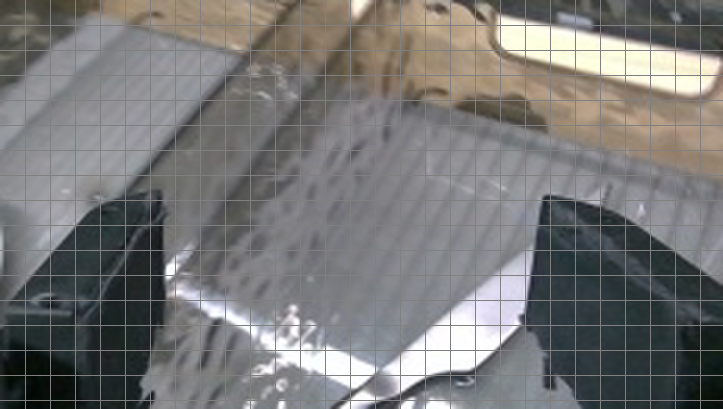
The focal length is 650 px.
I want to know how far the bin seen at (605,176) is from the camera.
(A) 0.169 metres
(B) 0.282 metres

B

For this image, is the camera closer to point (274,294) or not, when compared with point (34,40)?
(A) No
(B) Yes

B

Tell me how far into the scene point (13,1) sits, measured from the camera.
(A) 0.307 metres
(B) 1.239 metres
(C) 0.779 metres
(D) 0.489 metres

A

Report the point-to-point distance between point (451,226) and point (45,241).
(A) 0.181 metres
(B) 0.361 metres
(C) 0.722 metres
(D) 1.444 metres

A

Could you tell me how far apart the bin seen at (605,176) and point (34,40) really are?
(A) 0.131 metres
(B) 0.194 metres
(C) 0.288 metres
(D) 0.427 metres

C

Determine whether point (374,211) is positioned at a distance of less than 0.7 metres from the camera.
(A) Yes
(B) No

A

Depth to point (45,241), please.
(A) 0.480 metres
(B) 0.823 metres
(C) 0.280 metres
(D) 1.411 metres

C

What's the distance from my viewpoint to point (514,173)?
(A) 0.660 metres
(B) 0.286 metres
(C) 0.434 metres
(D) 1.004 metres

B

